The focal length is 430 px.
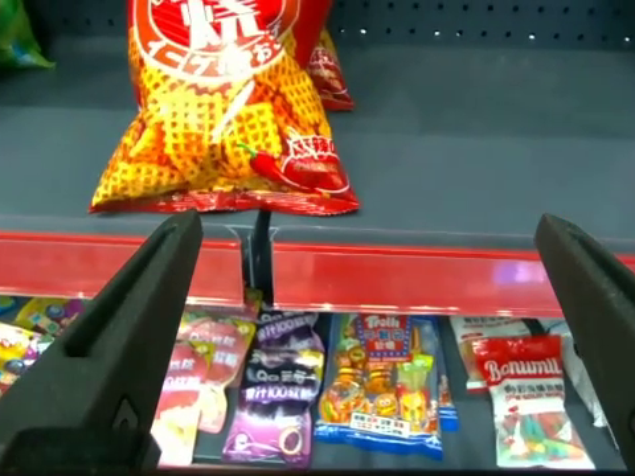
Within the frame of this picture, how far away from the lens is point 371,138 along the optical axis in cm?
33.0

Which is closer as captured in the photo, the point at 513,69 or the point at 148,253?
the point at 148,253

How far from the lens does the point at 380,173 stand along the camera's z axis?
0.296 metres

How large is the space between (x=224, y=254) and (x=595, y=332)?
18.6 centimetres

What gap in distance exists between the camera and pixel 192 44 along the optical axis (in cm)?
23.3

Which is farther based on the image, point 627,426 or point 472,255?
point 472,255

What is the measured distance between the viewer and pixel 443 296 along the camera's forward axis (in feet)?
0.799

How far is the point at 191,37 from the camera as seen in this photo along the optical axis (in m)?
0.233

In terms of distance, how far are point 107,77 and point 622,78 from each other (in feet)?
1.571

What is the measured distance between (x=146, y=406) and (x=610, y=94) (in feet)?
1.471

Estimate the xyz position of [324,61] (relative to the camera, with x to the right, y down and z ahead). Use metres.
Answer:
(0.006, -0.138, 0.341)

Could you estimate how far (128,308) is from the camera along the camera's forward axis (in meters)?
0.088

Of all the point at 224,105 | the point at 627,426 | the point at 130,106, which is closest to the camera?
the point at 627,426

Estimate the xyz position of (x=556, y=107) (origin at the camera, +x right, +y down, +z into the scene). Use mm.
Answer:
(205, -112, 363)

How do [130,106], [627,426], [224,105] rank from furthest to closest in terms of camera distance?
[130,106]
[224,105]
[627,426]

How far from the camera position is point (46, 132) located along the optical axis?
334mm

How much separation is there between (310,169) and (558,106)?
0.258m

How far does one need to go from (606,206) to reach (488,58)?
0.234 metres

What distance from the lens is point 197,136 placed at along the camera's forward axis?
0.750ft

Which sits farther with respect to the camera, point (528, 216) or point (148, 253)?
point (528, 216)

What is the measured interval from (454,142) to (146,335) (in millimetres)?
290

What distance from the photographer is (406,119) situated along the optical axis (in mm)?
349

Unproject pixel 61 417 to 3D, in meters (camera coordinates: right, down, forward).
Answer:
(-0.038, 0.027, 0.065)
